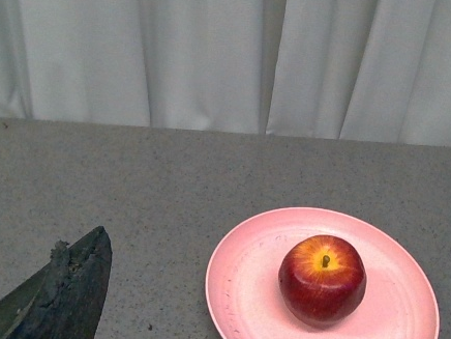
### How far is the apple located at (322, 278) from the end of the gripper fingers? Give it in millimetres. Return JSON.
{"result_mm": 279}

